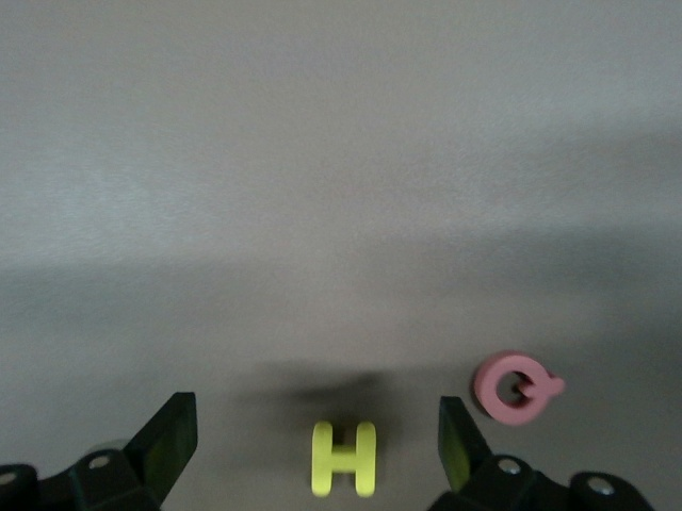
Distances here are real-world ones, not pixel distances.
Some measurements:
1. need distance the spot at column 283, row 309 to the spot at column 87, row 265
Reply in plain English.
In the real scene, the spot at column 283, row 309 and the spot at column 87, row 265 are separated by 9.1 cm, point to point.
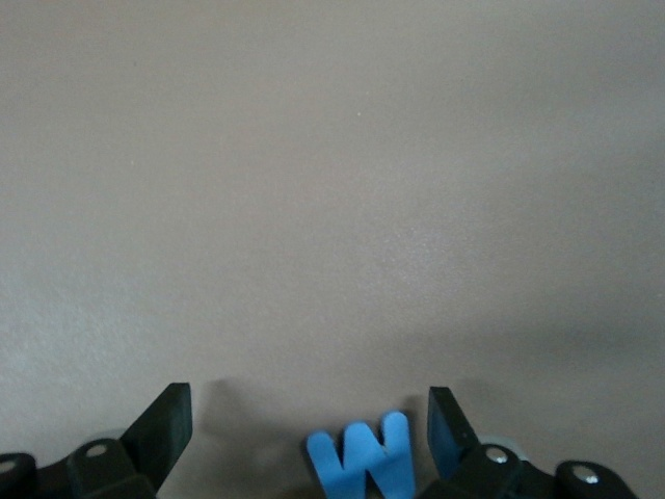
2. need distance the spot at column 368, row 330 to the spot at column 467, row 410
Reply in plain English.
In the real scene, the spot at column 368, row 330 and the spot at column 467, row 410 are separated by 4.9 cm, point to point.
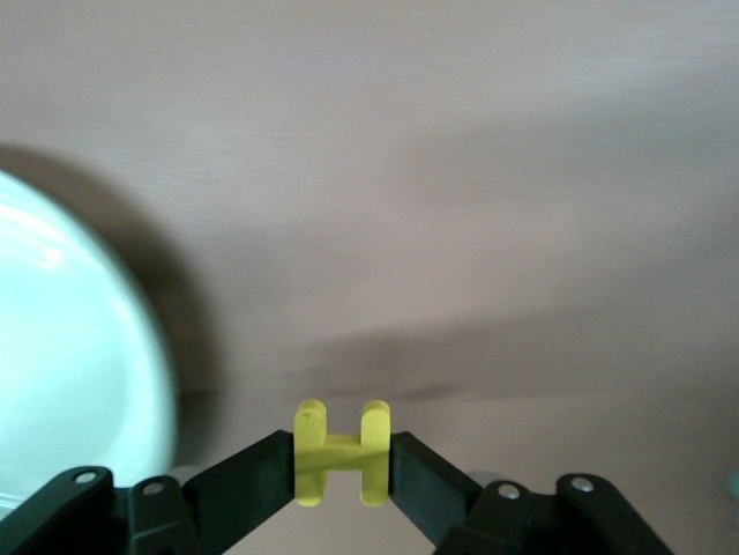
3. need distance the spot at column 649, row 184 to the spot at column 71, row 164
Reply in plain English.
In the real scene, the spot at column 649, row 184 and the spot at column 71, row 164 are separated by 23.6 cm, point to point.
